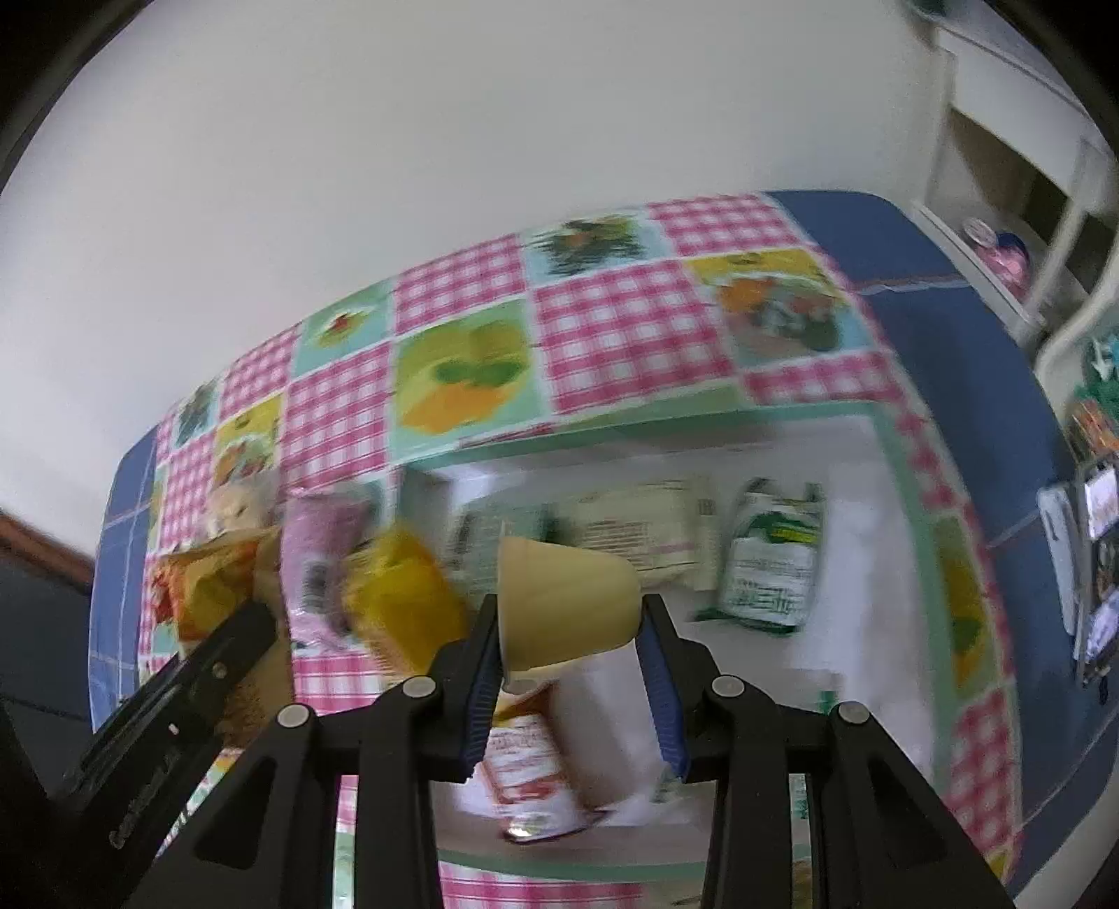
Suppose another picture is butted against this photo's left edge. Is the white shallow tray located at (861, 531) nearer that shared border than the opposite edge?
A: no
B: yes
A
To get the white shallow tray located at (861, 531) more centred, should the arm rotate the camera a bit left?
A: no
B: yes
A
